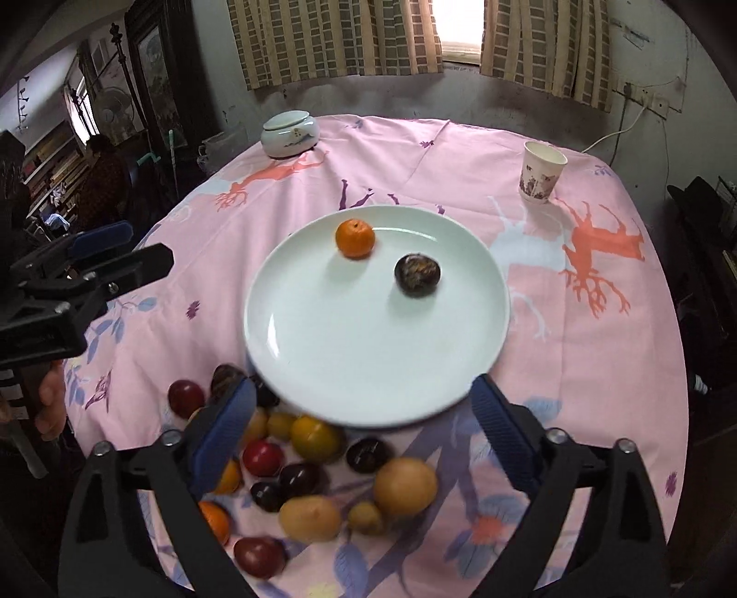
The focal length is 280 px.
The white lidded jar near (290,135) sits 0.513 m from the camera.
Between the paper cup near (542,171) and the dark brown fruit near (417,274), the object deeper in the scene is the paper cup.
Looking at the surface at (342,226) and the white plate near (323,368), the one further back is the surface at (342,226).
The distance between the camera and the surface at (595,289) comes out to 0.252 m.
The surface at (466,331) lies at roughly 0.248 m from the camera.
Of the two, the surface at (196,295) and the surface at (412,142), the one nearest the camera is the surface at (196,295).
